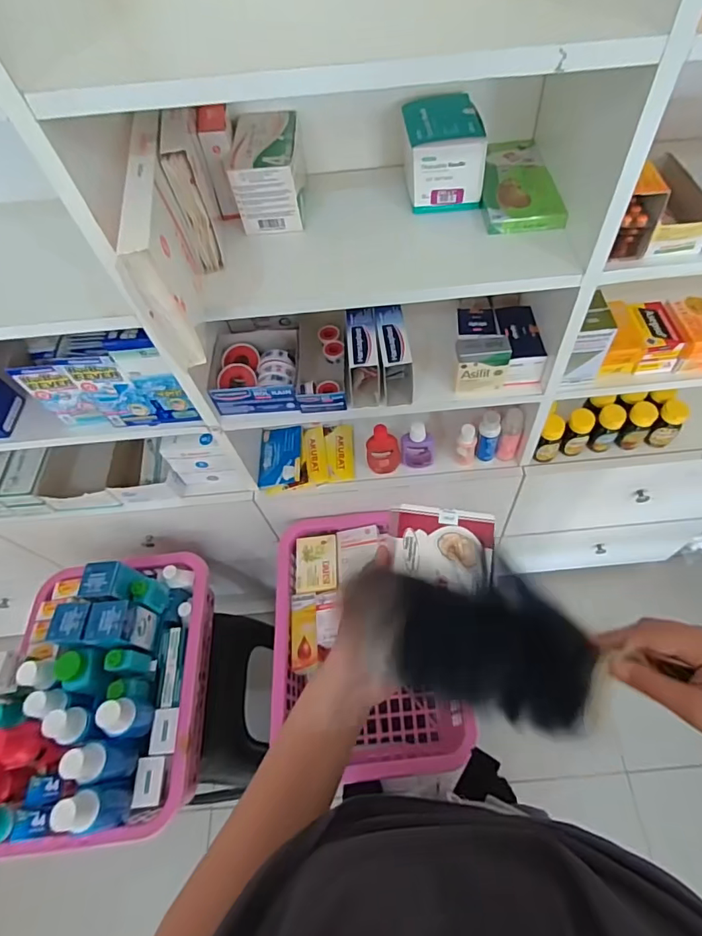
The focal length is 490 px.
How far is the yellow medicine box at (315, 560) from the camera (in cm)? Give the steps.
Edges: (315, 535), (315, 594)
True span ≈ 11.0 cm
Apparent span = 594 - 535 = 59 px
Distance = focal length * true span / apparent span = 490 * 11.0 / 59 = 91.4 cm
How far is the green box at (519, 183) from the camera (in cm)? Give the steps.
Edges: (524, 142), (524, 233)
True span ≈ 11.5 cm
Apparent span = 233 - 142 = 91 px
Distance = focal length * true span / apparent span = 490 * 11.5 / 91 = 61.9 cm
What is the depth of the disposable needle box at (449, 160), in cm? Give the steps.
Edges: (444, 93), (444, 211)
True span ≈ 14.4 cm
Apparent span = 211 - 93 = 118 px
Distance = focal length * true span / apparent span = 490 * 14.4 / 118 = 59.8 cm
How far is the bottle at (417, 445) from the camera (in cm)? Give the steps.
Edges: (417, 421), (417, 469)
True span ≈ 8.3 cm
Apparent span = 469 - 421 = 48 px
Distance = focal length * true span / apparent span = 490 * 8.3 / 48 = 84.7 cm
